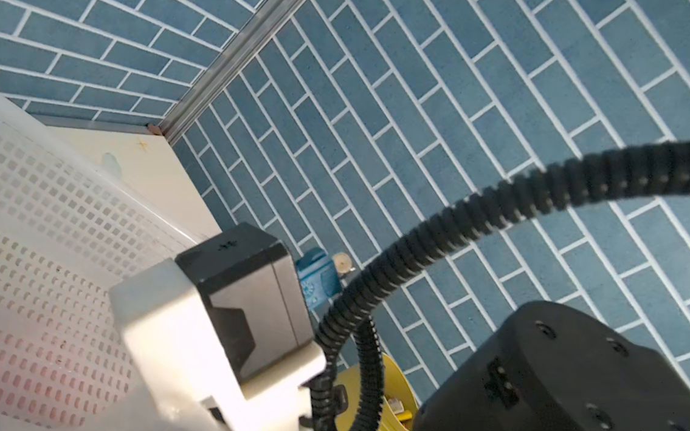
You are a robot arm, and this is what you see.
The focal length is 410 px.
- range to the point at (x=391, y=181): 26.9 inches
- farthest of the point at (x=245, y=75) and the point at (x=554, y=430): the point at (x=245, y=75)
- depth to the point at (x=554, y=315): 5.4 inches
